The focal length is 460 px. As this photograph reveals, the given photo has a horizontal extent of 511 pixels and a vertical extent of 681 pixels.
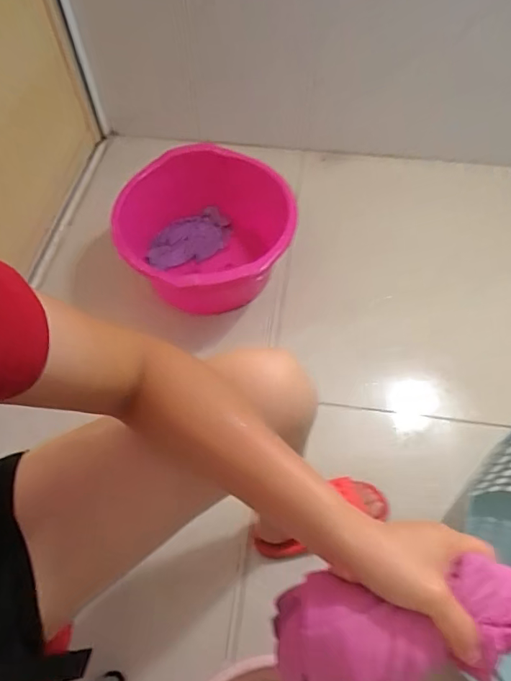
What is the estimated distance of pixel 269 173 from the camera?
3.594 ft

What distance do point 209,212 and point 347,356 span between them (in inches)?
21.30

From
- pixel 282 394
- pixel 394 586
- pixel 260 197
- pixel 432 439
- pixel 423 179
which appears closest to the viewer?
pixel 394 586

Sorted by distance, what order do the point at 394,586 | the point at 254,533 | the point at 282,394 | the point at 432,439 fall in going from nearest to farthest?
the point at 394,586
the point at 282,394
the point at 254,533
the point at 432,439

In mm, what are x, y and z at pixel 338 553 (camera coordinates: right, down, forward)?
(61, 157, 341)

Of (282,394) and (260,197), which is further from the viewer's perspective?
(260,197)

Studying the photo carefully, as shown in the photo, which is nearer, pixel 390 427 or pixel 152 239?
pixel 390 427

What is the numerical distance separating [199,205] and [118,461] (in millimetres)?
877

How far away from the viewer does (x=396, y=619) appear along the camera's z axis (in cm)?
32.7

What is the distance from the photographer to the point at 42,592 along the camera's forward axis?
44.8cm

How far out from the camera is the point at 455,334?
48.32 inches

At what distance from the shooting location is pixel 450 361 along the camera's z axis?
4.013 feet

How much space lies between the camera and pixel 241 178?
1121mm

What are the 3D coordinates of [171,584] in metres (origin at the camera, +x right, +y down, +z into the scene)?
(-0.150, 0.435, 0.821)

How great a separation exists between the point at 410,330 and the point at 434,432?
0.386 m

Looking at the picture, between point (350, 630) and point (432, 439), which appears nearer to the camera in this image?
point (350, 630)

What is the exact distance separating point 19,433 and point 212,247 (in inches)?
25.24

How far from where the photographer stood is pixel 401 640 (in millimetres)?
322

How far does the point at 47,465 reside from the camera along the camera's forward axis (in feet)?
1.494

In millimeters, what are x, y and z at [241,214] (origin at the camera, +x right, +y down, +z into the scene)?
(-37, -326, 1198)

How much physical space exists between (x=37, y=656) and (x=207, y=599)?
1.311ft

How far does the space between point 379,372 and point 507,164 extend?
0.742 metres

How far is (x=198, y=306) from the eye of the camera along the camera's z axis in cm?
104.3
